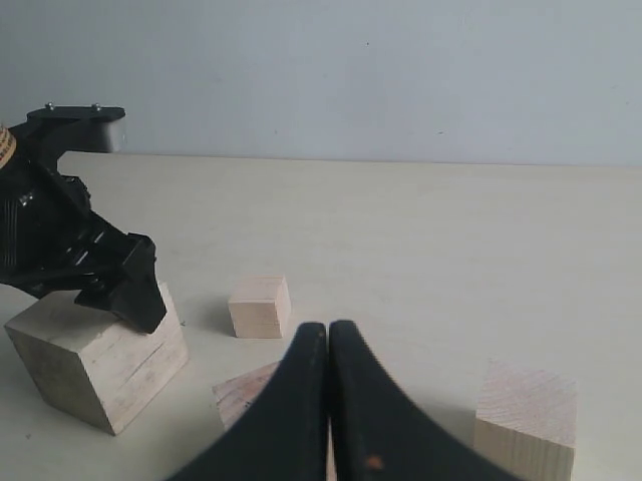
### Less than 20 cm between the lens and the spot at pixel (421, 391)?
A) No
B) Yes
A)

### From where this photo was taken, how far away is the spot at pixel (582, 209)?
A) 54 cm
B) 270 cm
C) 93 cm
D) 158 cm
A)

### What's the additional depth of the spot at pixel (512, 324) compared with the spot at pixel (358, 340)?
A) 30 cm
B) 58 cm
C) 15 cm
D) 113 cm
A)

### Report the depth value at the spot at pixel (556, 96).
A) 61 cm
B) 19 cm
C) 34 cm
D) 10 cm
A)

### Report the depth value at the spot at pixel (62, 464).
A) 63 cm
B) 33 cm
B)

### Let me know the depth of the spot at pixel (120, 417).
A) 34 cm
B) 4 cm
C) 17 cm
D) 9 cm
A)

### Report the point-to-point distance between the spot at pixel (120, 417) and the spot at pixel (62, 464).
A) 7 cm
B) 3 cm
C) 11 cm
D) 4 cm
D)

